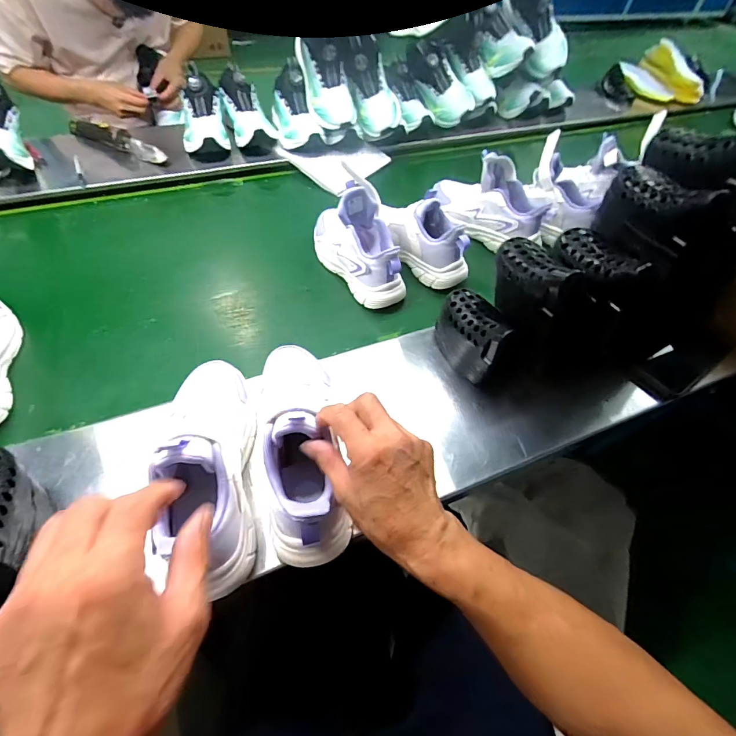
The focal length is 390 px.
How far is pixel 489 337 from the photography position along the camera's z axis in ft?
1.518

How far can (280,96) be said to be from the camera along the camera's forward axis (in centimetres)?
86.0

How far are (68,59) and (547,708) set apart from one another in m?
1.525

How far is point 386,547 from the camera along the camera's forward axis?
0.299 meters

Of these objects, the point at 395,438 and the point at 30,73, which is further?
the point at 30,73

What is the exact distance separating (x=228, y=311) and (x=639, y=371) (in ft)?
2.034

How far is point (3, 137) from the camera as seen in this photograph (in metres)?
0.710

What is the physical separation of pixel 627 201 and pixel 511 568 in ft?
1.449

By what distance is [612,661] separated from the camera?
0.260 metres

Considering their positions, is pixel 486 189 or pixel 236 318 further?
pixel 486 189

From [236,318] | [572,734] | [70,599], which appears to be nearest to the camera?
[70,599]

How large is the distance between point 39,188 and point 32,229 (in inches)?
3.74

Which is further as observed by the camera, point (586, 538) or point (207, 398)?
point (586, 538)

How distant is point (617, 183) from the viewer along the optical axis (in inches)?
19.44

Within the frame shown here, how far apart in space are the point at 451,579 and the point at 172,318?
1.780 feet

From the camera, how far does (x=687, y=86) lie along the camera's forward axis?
1.138 metres

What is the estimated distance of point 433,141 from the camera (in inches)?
38.60

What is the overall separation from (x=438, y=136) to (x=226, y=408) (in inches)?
34.91

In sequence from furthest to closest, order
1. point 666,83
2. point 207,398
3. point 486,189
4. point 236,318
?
point 666,83 > point 486,189 > point 236,318 > point 207,398

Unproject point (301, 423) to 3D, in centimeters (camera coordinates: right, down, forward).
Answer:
(-5.8, 4.9, 34.3)

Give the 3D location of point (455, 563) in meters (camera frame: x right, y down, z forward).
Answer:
(0.064, 0.143, 0.288)

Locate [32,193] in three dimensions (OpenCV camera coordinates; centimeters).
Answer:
(-66.0, -34.2, 77.2)

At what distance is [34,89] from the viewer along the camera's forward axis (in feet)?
3.151
